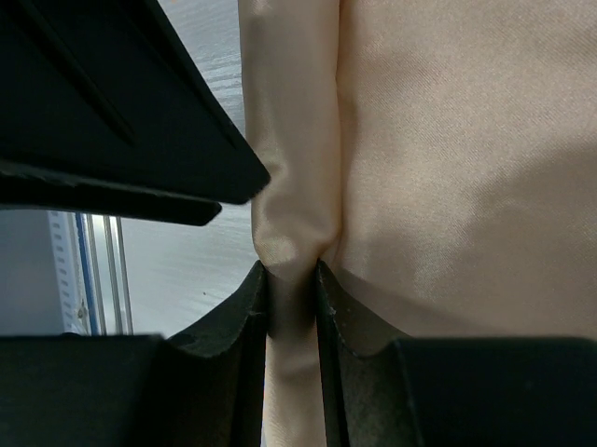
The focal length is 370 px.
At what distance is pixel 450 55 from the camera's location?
0.11m

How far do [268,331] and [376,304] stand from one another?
0.04 metres

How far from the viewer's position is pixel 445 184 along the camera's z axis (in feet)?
0.38

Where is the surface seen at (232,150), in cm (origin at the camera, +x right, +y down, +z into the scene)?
(-1.7, -1.9, 9.5)

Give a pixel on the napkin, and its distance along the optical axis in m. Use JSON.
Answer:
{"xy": [448, 140], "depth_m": 0.115}

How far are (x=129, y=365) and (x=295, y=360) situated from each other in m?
0.12

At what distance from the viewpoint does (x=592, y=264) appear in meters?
0.10

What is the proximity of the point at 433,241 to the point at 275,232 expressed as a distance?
54 millimetres

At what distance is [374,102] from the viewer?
0.13m

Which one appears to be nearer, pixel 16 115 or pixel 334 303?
pixel 16 115

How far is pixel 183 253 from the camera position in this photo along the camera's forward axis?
0.22 m

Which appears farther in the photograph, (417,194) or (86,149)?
(417,194)

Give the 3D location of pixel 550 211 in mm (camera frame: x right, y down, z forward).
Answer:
(71, -3, 100)

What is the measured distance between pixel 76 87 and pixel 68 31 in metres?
0.01

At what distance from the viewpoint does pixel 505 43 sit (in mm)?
101

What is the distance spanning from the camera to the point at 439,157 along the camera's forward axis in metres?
0.12

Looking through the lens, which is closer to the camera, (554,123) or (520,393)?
(520,393)

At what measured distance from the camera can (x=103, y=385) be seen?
3.3 cm
